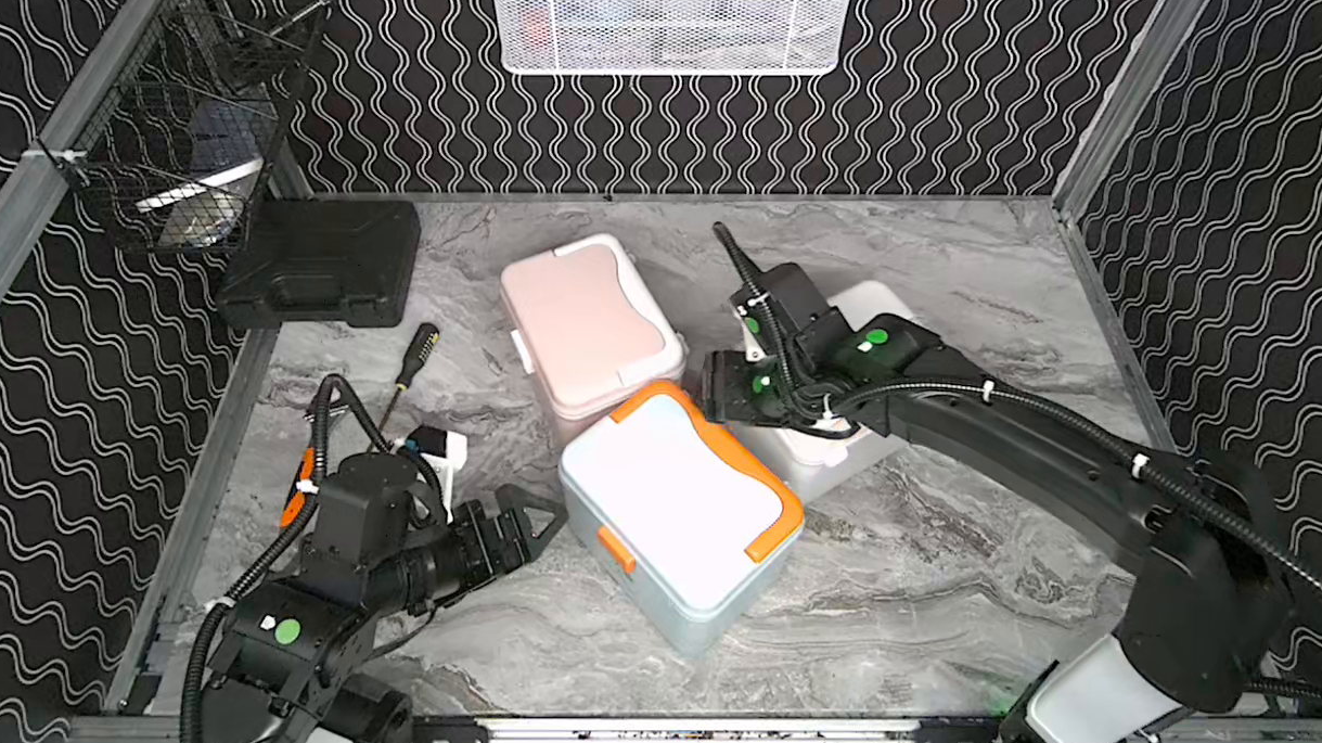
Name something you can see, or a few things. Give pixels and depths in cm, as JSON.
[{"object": "black plastic tool case", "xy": [359, 258], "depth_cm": 109.3}]
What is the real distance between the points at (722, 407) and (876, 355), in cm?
18.5
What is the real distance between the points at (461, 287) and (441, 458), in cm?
45.0
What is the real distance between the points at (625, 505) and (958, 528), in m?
0.40
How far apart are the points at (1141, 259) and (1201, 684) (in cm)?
77.9
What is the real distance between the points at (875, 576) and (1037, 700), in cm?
23.9
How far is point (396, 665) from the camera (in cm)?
82.4
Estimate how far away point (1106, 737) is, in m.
0.59
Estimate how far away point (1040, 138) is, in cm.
118.1
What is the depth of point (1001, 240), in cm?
118.9
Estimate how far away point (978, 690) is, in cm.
80.7
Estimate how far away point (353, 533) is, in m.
0.56
